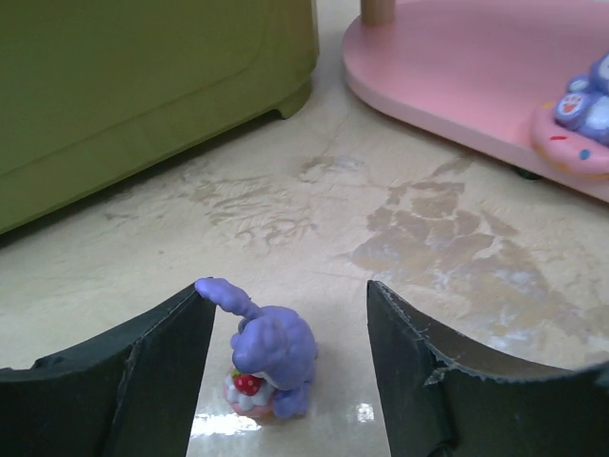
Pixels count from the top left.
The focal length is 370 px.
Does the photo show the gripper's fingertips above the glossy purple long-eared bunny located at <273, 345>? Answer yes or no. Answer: Yes
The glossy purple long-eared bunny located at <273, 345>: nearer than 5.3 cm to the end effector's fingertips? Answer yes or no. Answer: Yes
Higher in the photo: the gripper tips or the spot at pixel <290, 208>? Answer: The spot at pixel <290, 208>
